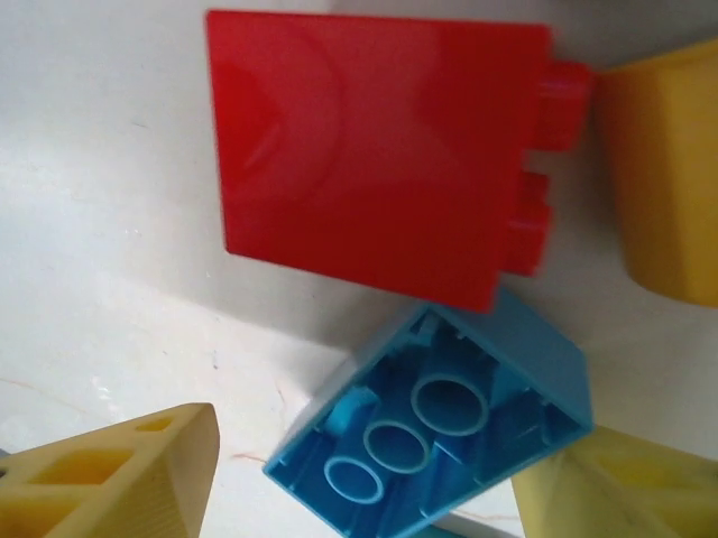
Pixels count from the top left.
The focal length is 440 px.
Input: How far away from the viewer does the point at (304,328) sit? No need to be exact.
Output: Around 11 centimetres
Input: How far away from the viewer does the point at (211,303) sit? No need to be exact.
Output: Around 12 centimetres
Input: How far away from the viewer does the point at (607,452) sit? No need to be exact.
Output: Around 7 centimetres
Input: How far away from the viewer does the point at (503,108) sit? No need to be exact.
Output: Around 4 centimetres
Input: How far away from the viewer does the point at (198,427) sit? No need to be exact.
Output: Around 8 centimetres
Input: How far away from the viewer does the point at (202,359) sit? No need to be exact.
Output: Around 13 centimetres
